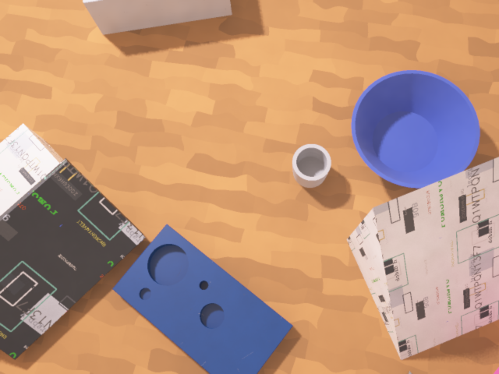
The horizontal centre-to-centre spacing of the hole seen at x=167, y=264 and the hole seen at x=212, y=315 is 2.4 in.
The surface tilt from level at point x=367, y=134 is 58°.
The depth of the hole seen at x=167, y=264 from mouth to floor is 0.4 in.
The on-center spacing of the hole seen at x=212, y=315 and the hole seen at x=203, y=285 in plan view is 1.1 in.
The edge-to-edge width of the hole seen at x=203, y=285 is 0.3 in.
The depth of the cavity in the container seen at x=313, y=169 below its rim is 0.9 in.
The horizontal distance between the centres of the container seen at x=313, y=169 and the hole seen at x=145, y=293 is 7.5 in.
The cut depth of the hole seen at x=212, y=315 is 0.3 in.
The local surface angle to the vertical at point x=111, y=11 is 0°.
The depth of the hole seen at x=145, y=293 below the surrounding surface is 0.2 in.
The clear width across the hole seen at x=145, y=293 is 0.4 in.
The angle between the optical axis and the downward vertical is 15°.
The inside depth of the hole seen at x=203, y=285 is 0.4 in.
